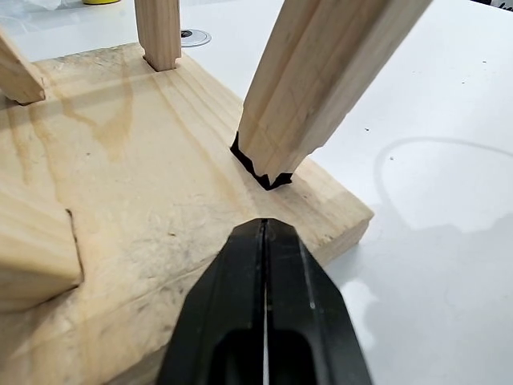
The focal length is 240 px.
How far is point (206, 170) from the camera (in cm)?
12.5
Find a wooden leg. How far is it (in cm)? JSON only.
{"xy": [329, 47], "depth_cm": 8.3}
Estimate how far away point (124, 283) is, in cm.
8.6
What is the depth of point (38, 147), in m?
0.131
